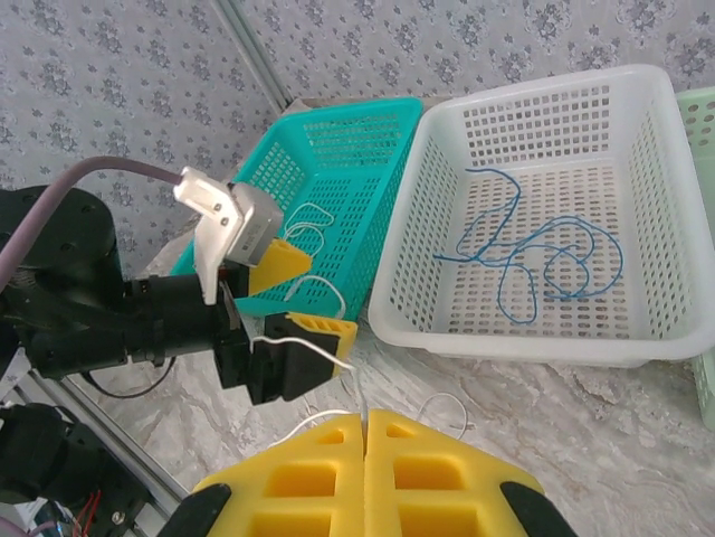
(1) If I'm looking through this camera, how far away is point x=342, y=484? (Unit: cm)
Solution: 6.4 cm
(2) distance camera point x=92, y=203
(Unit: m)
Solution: 0.230 m
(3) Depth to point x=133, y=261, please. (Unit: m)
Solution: 0.836 m
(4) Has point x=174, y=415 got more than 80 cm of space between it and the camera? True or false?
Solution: false
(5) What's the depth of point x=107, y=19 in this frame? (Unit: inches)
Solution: 28.2 in
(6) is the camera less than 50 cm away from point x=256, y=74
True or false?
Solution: false
